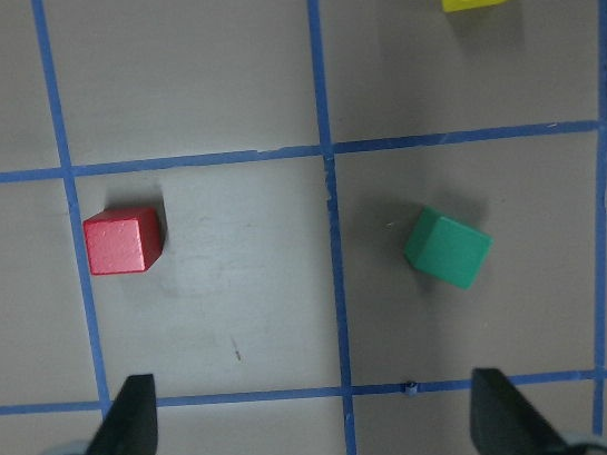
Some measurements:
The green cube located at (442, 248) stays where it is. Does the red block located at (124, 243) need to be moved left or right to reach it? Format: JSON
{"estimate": "right"}
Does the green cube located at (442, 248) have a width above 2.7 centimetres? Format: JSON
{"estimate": true}
